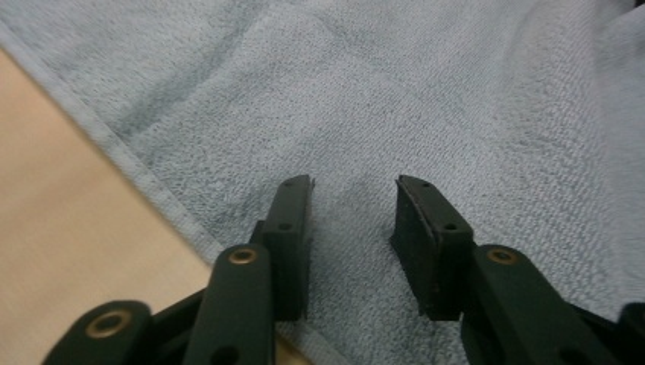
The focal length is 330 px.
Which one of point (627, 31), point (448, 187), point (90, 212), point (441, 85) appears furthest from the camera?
point (627, 31)

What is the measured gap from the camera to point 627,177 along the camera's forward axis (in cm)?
16.6

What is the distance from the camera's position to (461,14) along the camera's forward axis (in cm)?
20.2

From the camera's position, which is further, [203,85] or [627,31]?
[627,31]

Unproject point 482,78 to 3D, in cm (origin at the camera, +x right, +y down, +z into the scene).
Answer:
(8.9, -5.8, 18.2)

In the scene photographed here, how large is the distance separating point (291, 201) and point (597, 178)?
0.16 meters

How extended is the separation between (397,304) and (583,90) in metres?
0.17

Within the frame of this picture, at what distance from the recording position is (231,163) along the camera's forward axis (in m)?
0.12

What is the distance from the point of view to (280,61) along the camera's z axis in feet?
0.51

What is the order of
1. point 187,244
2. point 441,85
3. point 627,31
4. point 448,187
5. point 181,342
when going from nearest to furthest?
point 181,342 < point 187,244 < point 448,187 < point 441,85 < point 627,31

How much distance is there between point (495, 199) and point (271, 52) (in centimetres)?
12.2

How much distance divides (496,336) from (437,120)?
0.12 m

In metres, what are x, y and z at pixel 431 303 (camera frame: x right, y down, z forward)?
(0.025, 0.028, 0.077)

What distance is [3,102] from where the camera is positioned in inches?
5.03

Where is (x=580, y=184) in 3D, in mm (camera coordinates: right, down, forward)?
(120, 1, 153)

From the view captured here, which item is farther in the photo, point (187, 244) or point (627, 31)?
point (627, 31)

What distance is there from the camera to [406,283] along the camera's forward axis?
0.330ft

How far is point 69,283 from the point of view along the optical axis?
0.11 metres

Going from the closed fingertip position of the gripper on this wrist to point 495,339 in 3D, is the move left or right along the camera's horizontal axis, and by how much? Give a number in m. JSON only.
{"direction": "right", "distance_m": 0.024}

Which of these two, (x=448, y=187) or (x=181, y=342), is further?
(x=448, y=187)

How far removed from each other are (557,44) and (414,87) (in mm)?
104

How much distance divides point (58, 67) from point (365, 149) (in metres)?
0.14

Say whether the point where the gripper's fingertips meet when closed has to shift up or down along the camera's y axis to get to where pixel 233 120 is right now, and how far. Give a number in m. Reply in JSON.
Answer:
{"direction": "up", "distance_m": 0.032}

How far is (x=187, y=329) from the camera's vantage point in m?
0.07

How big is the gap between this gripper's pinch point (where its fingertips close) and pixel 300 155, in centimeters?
2.9

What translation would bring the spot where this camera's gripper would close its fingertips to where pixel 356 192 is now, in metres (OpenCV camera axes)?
(0.003, -0.004, 0.011)

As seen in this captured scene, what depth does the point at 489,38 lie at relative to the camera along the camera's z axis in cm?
19.8
